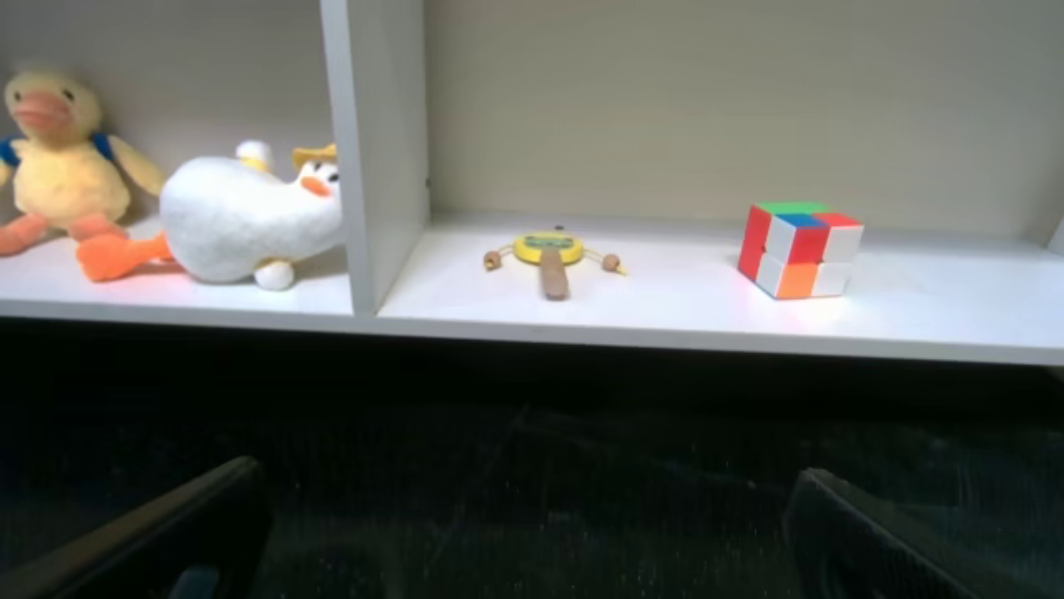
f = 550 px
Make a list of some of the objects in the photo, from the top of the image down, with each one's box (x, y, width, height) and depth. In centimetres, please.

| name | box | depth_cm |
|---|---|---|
| yellow plush duck | [0, 73, 165, 183] | 38.1 |
| white plush duck | [78, 141, 264, 149] | 31.0 |
| colorful puzzle cube | [738, 203, 125, 97] | 33.8 |
| yellow rattle drum | [484, 231, 143, 70] | 38.1 |

